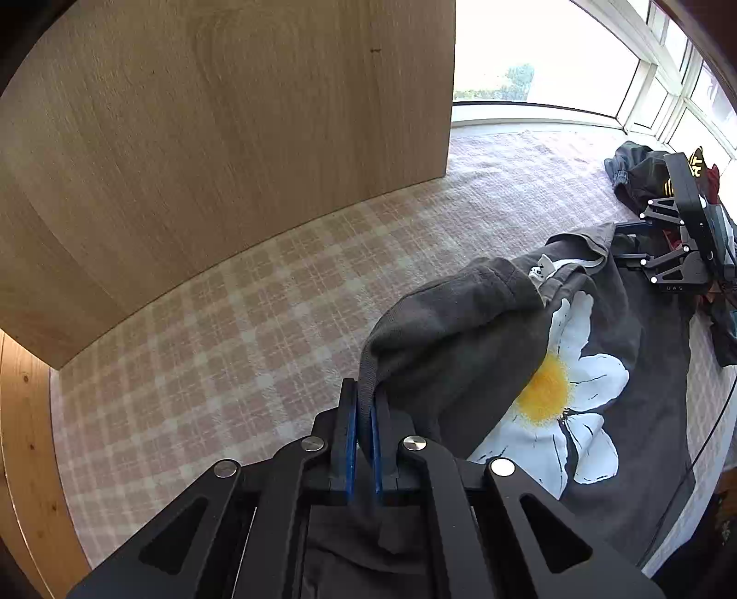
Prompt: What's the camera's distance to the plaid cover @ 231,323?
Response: about 23.6 centimetres

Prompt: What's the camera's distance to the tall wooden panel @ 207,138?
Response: about 16.2 centimetres

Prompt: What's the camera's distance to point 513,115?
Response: about 38.0 centimetres

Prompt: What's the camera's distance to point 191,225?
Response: about 21.3 centimetres

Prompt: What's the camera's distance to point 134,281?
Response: about 21.5 centimetres

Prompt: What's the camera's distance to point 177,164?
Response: about 16.3 centimetres

